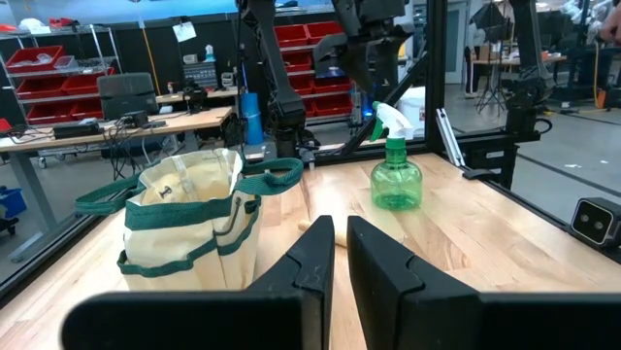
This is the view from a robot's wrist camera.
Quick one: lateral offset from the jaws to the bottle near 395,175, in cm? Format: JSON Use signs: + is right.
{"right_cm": 11.9}
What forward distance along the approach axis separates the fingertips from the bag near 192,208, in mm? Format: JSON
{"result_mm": 135}
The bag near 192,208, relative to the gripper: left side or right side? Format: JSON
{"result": "left"}
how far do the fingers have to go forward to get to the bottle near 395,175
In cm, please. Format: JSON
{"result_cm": 37.6}
